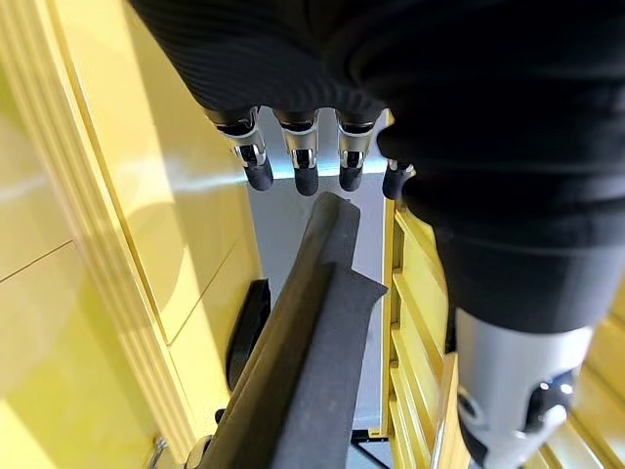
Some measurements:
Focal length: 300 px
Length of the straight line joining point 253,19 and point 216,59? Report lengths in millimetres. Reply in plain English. As the crow flies, point 253,19 to point 216,59 is 19 millimeters.
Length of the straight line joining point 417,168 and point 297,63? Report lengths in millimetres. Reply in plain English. As the crow flies, point 417,168 to point 297,63 is 40 millimeters.
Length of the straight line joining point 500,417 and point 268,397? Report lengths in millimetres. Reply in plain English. As the crow flies, point 500,417 to point 268,397 is 81 millimeters.
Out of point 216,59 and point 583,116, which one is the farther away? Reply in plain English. For point 216,59 versus point 583,116, the deeper object is point 216,59.
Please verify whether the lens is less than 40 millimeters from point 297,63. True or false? False.
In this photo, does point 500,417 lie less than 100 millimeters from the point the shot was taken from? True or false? True.
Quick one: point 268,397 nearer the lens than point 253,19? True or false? False.
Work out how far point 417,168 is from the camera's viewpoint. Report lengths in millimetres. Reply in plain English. The depth of point 417,168 is 62 millimeters.
